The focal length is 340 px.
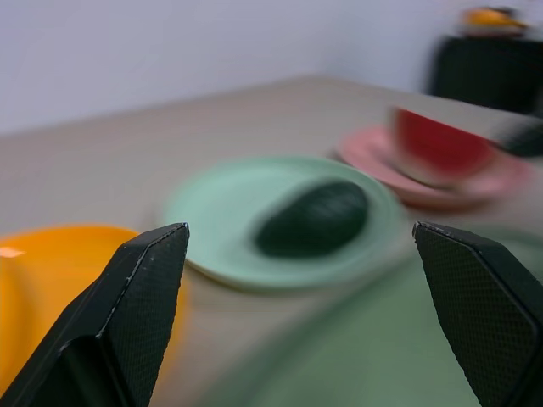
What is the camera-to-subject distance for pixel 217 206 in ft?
1.033

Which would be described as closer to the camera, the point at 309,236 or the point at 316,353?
the point at 316,353

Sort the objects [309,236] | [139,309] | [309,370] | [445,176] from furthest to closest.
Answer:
1. [445,176]
2. [309,236]
3. [309,370]
4. [139,309]

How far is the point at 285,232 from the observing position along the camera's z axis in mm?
247

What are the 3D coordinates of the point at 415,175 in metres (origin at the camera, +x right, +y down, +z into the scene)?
(0.151, -0.031, 0.349)

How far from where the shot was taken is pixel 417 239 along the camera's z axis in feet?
0.333

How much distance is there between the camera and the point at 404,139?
352 millimetres

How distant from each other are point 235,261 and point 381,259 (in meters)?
0.107

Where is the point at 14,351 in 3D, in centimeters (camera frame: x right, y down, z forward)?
(-14.3, 8.2, 18.5)

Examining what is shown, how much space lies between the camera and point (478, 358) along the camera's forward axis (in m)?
0.072

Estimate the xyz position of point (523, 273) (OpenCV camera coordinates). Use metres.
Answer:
(0.051, 0.014, 0.067)

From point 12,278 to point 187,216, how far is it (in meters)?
0.135

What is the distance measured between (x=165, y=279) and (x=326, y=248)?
6.84 inches

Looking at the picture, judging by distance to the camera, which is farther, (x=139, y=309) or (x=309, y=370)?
(x=309, y=370)

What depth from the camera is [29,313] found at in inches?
8.27

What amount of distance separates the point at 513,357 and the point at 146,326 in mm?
72

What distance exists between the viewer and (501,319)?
0.211 ft

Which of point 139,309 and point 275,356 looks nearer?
point 139,309

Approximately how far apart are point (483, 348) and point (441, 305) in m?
0.018

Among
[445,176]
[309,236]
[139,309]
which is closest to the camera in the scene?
[139,309]

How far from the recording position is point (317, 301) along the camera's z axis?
21.4 cm

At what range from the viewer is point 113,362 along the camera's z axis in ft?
0.194
